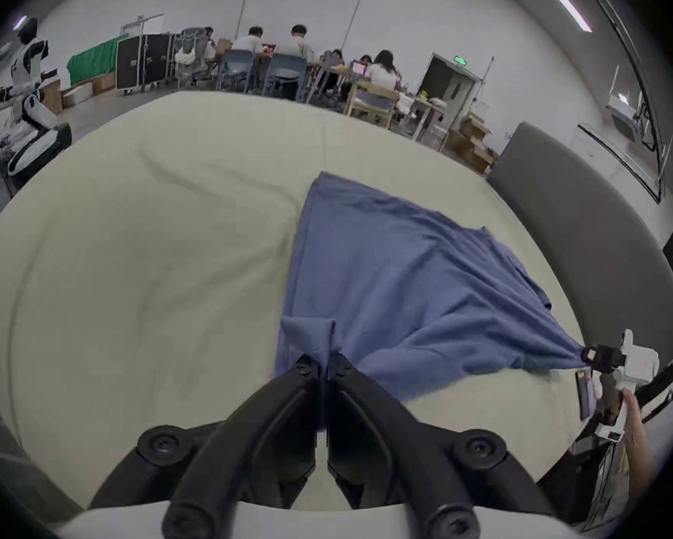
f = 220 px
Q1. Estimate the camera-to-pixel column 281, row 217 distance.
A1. Somewhere near 342 mm.

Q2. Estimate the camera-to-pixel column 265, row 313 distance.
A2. Somewhere near 237 mm.

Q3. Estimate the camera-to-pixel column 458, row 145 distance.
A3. Somewhere near 4516 mm.

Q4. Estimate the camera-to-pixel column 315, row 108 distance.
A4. Somewhere near 942 mm.

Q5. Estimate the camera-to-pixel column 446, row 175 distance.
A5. Somewhere near 831 mm.

